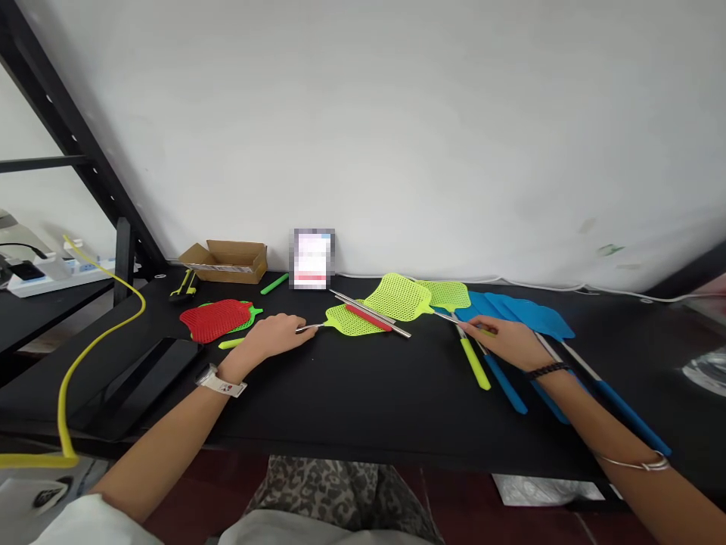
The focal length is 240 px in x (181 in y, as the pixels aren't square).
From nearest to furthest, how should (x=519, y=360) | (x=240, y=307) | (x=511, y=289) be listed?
(x=519, y=360), (x=240, y=307), (x=511, y=289)

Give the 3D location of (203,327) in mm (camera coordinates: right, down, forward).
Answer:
(-262, 121, 362)

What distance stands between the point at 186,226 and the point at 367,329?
0.465 meters

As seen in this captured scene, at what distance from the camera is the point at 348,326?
401 millimetres

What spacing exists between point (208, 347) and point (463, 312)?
44.5 centimetres

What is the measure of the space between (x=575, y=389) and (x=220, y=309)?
510 millimetres

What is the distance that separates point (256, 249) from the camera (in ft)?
1.695

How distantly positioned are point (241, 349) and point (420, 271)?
17.12 inches

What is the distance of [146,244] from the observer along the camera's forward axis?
18.05 inches

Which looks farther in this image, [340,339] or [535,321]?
[535,321]

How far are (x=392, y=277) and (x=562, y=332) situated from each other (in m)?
0.314

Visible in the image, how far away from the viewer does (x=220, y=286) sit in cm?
47.7

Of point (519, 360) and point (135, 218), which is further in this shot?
point (135, 218)

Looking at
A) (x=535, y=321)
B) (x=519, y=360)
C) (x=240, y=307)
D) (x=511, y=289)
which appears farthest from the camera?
(x=511, y=289)

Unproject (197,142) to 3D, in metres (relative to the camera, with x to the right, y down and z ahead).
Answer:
(-0.272, -0.282, 0.362)

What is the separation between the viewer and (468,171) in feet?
1.515

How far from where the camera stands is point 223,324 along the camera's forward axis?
375 millimetres

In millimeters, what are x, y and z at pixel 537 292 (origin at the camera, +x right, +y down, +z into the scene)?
(408, 64, 645)

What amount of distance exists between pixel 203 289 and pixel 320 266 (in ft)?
0.846

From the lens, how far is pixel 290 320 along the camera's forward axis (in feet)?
1.109

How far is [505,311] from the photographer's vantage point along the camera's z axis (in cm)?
49.5

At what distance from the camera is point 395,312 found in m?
0.434
